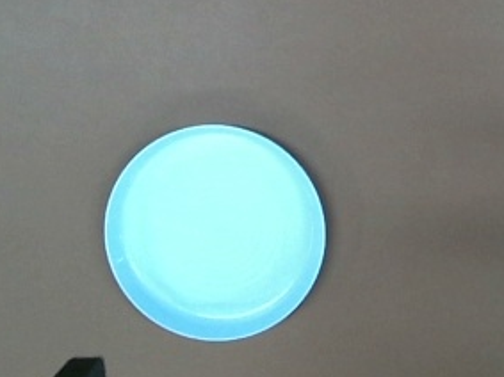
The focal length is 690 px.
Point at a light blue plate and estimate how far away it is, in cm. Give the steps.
Location: (214, 212)
Edges: (105, 232), (325, 232)
Size in pixels = 325 - 105 = 220 px
True size ~ 18.6 cm
Distance = focal length * true size / size in pixels = 690 * 18.6 / 220 = 58.3 cm
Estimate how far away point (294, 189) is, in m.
0.589
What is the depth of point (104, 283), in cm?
60.3
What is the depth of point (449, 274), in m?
0.604
